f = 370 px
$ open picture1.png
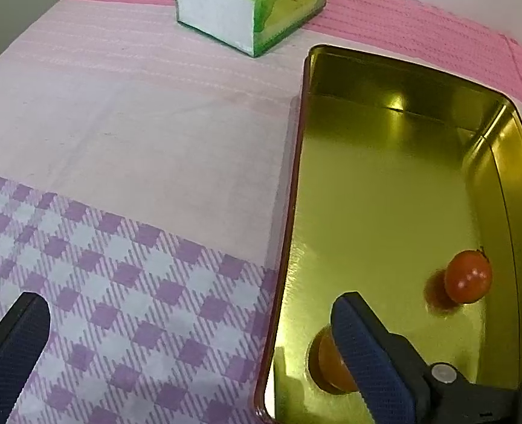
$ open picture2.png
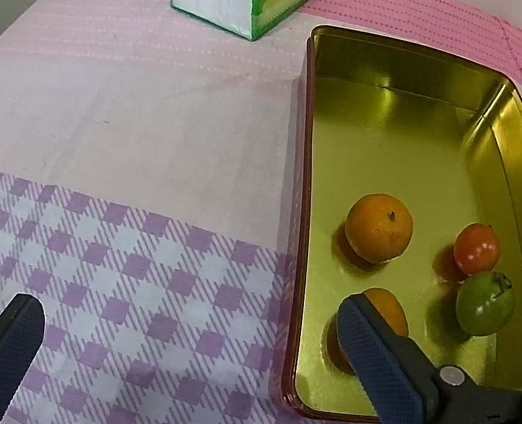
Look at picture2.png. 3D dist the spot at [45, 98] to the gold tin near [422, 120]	29.2 centimeters.
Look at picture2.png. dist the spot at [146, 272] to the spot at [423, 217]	17.1 centimeters.
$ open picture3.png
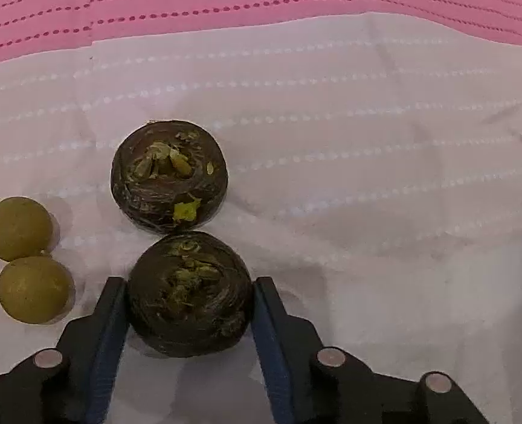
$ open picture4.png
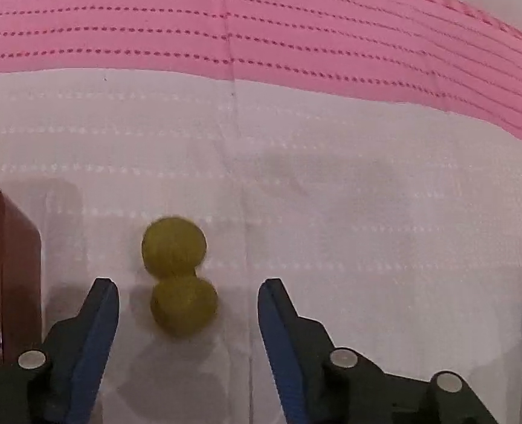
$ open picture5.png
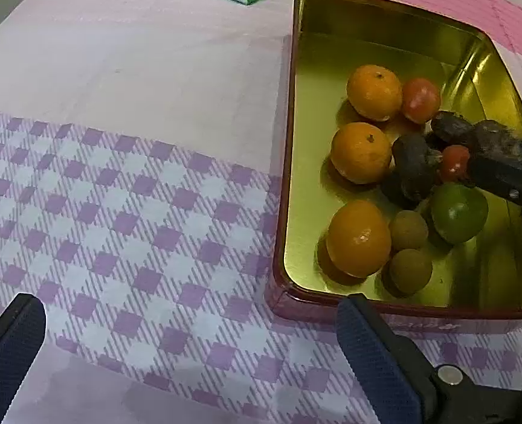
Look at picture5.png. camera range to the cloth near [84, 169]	21.5 centimeters.
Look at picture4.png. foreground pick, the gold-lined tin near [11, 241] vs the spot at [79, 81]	The gold-lined tin near [11, 241].
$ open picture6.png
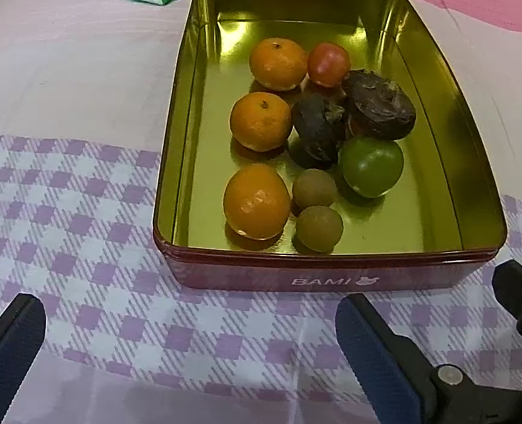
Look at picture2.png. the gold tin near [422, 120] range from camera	26.3 centimeters.
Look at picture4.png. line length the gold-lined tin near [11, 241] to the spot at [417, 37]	28.7 centimeters.
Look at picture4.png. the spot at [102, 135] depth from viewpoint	15.8 centimeters.
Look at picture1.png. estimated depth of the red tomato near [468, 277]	18.7 centimeters.
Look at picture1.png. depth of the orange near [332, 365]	15.9 centimeters.
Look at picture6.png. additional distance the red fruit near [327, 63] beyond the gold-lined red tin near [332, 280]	7.0 centimeters.
